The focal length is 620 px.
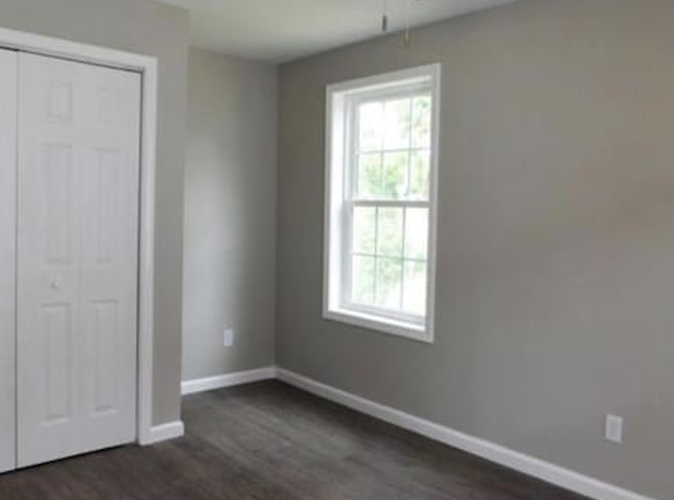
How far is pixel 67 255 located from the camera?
3.27 metres

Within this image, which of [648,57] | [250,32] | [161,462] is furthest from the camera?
[250,32]

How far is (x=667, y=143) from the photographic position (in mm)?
2650

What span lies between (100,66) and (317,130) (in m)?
1.63

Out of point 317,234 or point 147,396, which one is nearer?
point 147,396

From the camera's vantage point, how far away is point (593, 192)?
2912 mm

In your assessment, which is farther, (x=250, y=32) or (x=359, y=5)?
(x=250, y=32)

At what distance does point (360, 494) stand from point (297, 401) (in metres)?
1.45

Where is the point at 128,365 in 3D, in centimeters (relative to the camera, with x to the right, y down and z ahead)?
(-115, 64, 351)

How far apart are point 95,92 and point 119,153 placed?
0.33m

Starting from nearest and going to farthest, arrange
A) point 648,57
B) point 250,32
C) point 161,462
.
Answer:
point 648,57
point 161,462
point 250,32

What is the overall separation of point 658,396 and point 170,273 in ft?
8.50

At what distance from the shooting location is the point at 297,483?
309cm

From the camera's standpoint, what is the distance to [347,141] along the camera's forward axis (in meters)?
4.41

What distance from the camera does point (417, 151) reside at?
391cm

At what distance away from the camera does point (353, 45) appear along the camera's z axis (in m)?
4.18

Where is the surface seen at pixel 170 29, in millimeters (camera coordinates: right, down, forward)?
(-925, -1228, 3513)

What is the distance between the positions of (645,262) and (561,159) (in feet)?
2.13

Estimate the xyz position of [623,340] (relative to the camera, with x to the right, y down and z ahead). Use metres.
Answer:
(1.32, 0.42, 2.82)

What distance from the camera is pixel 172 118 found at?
3.56 m

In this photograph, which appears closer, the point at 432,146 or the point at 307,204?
the point at 432,146

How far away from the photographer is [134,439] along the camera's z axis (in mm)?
3551

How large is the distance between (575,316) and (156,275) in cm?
226
